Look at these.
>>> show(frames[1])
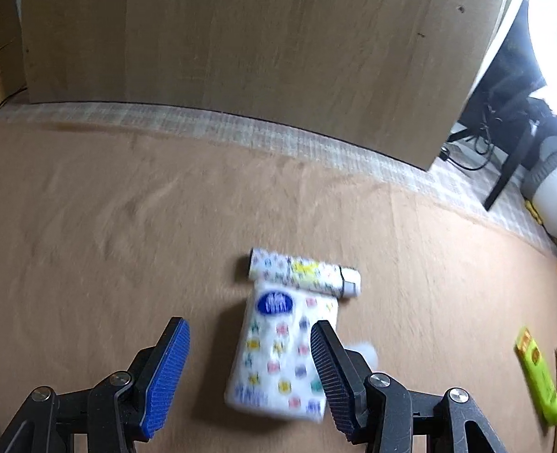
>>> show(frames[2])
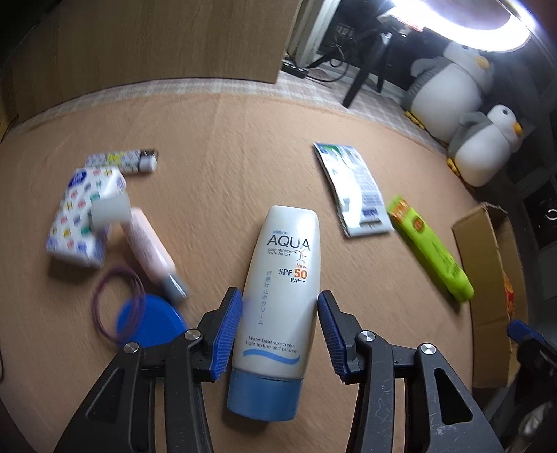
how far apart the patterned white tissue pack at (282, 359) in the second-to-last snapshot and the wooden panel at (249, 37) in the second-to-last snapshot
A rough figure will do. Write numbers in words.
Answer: Twenty-eight centimetres.
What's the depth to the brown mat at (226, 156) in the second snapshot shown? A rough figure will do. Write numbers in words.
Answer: Eighteen centimetres.
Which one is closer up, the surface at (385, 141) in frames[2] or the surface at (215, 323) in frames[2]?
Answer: The surface at (215, 323) in frames[2].
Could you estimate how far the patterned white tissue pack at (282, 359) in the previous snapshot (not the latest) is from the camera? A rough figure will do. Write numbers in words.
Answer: Fourteen centimetres.
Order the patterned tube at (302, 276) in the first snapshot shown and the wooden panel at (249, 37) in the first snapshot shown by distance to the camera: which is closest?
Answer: The patterned tube.
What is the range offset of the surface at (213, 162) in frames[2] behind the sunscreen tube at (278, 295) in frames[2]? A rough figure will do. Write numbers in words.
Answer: Six centimetres.
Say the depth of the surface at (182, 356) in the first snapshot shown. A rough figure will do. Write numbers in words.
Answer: Ten centimetres.
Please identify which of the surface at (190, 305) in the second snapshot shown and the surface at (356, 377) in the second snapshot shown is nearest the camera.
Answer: The surface at (356, 377) in the second snapshot shown.
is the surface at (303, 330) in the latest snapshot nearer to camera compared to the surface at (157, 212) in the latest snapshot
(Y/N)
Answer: Y.
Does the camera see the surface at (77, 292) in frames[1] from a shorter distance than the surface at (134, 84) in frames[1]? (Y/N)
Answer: Y.
